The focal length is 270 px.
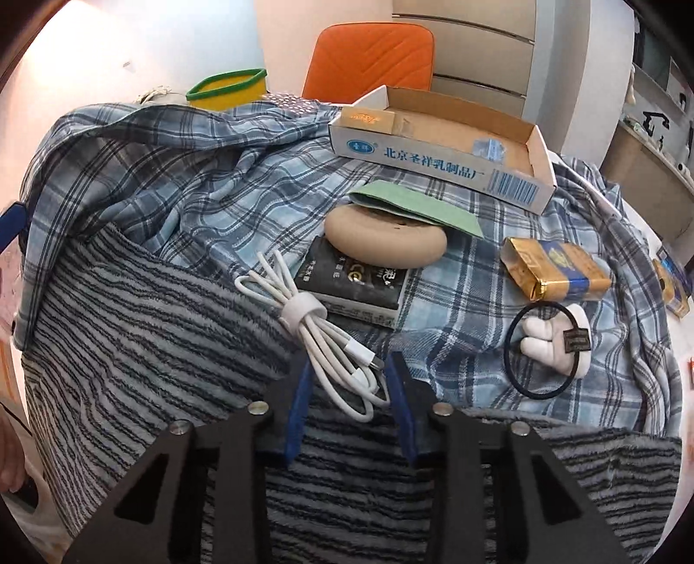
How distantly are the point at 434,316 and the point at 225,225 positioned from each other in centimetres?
19.1

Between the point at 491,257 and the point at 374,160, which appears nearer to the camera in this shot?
the point at 491,257

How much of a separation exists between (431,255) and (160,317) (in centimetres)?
15.3

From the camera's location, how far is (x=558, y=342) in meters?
0.118

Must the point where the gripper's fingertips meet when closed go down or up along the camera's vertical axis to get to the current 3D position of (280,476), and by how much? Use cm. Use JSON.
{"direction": "down", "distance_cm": 4.5}

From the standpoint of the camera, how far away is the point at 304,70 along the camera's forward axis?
1.237 meters

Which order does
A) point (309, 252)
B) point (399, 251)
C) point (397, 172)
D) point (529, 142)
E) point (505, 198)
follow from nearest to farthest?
point (399, 251) → point (309, 252) → point (505, 198) → point (397, 172) → point (529, 142)

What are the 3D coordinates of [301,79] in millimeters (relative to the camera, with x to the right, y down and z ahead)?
(-287, -1352, 1296)

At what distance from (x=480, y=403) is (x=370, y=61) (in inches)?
27.68

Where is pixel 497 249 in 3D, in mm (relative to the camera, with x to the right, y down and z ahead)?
(120, -32, 186)

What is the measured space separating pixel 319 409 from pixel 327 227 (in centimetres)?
10.9

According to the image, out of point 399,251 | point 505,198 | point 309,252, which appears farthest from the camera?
point 505,198

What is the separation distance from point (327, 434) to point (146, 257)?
18.8 cm

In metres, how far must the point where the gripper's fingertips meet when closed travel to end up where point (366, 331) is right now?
0.029

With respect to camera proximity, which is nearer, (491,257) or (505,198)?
(491,257)

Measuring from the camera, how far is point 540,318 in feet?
0.436

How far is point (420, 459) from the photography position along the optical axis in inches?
2.43

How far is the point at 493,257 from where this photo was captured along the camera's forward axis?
18.2 cm

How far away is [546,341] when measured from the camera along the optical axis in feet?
0.407

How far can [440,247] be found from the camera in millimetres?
154

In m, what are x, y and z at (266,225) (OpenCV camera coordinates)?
(-0.065, -0.052, 0.206)

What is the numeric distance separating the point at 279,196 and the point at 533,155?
0.321m

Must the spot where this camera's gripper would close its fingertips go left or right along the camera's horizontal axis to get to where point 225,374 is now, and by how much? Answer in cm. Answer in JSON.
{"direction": "left", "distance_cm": 5.2}

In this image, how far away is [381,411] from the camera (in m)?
0.108

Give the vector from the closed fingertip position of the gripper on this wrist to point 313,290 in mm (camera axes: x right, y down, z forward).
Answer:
(-19, -37, 21)

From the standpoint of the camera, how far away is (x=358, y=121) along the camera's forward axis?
22.2 cm

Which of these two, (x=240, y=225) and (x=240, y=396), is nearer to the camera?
(x=240, y=396)
